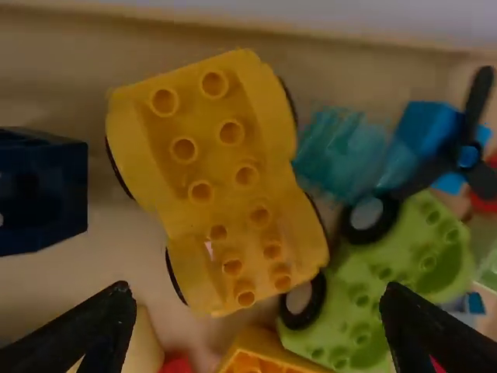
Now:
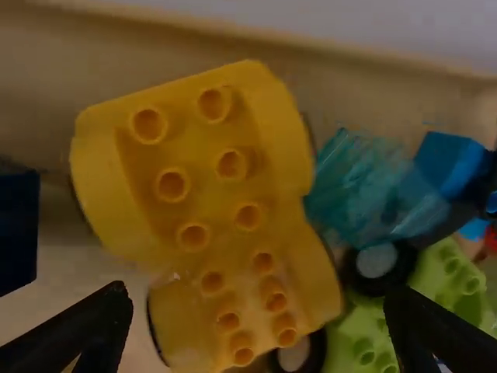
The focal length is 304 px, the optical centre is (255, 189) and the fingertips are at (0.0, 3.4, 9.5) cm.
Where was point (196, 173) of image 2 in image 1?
[203, 140]
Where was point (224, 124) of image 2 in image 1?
[224, 100]
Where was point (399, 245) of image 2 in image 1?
[384, 200]
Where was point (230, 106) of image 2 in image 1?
[227, 85]
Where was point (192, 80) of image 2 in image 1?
[197, 65]
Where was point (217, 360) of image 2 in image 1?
[226, 301]
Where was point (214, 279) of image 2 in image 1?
[219, 231]
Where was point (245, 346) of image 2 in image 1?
[248, 289]
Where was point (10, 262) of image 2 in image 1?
[69, 214]
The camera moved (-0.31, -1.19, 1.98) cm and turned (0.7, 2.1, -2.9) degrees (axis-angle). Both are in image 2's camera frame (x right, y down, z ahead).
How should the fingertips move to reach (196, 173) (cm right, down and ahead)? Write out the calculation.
Match in image 1: (203, 140)
Lens distortion: small
With the camera's turn undone = (203, 140) rotated by (-0.7, -2.1, 2.9) degrees = (194, 141)
Shift in y = 141 - 173 = -32 px
Pixels from centre = 141 - 189 = -48 px
Depth = (focal length · move down - pixels from centre · move ahead) / shift = (304 · (-1.19) - (-48) · 1.98) / (-32) = (-361.76 - (-95.04)) / (-32) = -266.72 / (-32) = 8.3 cm
Right of the camera = (x - centre x) · depth / focal length = (196 - 255) · 8.3 / 304 = -1.6 cm
Down from the camera = (y - centre y) · depth / focal length = (173 - 189) · 8.3 / 304 = -0.4 cm
From the fingertips = (right, down, depth) - fingertips = (-1.6, -0.4, 8.3) - (0.0, 3.4, 9.5) = (-1.6, -3.8, -1.2) cm
Between the fingers? no
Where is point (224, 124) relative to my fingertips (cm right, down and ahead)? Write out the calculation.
Match in image 1: (224, 100)
Lens distortion: small
With the camera's turn undone = (224, 100) rotated by (-0.7, -2.1, 2.9) degrees = (217, 102)
Shift in y = 102 - 124 = -22 px
Pixels from centre = 102 - 189 = -87 px
Depth = (focal length · move down - pixels from centre · move ahead) / shift = (304 · (-1.19) - (-87) · 1.98) / (-22) = (-361.76 - (-172.26)) / (-22) = -189.5 / (-22) = 8.6 cm
Right of the camera = (x - centre x) · depth / focal length = (224 - 255) · 8.6 / 304 = -0.9 cm
Down from the camera = (y - centre y) · depth / focal length = (124 - 189) · 8.6 / 304 = -1.8 cm
From the fingertips = (right, down, depth) - fingertips = (-0.9, -1.8, 8.6) - (0.0, 3.4, 9.5) = (-0.9, -5.2, -0.9) cm
Between the fingers? no
